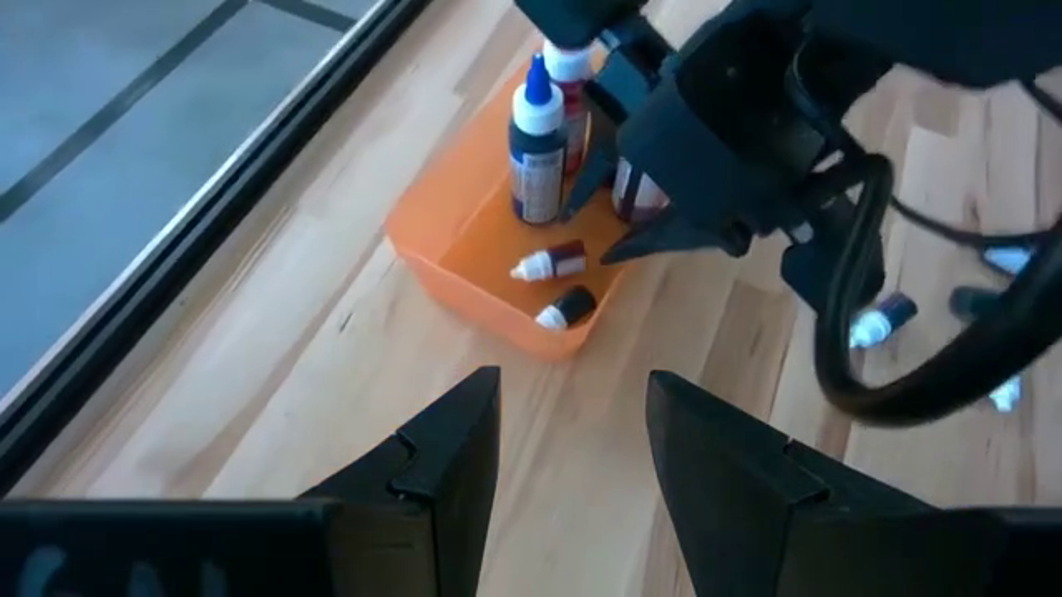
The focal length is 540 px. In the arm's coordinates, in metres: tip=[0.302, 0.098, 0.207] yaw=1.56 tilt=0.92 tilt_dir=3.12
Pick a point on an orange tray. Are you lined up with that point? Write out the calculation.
Orange tray: at (458, 234)
Going straight down, the gripper lands at: (552, 547)
Offset right in the image ≈ -0.060 m
Offset up in the image ≈ 0.189 m
Image right, in the arm's axes = (cos(yaw), sin(yaw)) = (cos(1.56), sin(1.56)) = (0.011, 1.000)
Image up, in the arm's axes = (-sin(yaw), cos(yaw)) = (-1.000, 0.011)
Move = offset right × image right + offset up × image up = -0.060 × (0.011, 1.000) + 0.189 × (-1.000, 0.011) = (-0.190, -0.058) m
Goal = tip + move = (0.302, 0.098) + (-0.190, -0.058) = (0.112, 0.040) m
Length of the move = √((-0.190)² + (-0.058)²) = 0.199 m
Lined up (within 0.02 m)? 0.199 ≥ 0.02, so no
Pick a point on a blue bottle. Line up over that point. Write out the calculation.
Blue bottle: at (536, 133)
Going straight down, the gripper lands at: (552, 547)
Offset right in the image ≈ -0.009 m
Offset up in the image ≈ 0.192 m
Image right, in the arm's axes = (cos(yaw), sin(yaw)) = (cos(1.56), sin(1.56)) = (0.011, 1.000)
Image up, in the arm's axes = (-sin(yaw), cos(yaw)) = (-1.000, 0.011)
Move = offset right × image right + offset up × image up = -0.009 × (0.011, 1.000) + 0.192 × (-1.000, 0.011) = (-0.192, -0.007) m
Goal = tip + move = (0.302, 0.098) + (-0.192, -0.007) = (0.110, 0.091) m
Length of the move = √((-0.192)² + (-0.007)²) = 0.192 m
Already lined up (within 0.02 m)? 0.192 ≥ 0.02, so no
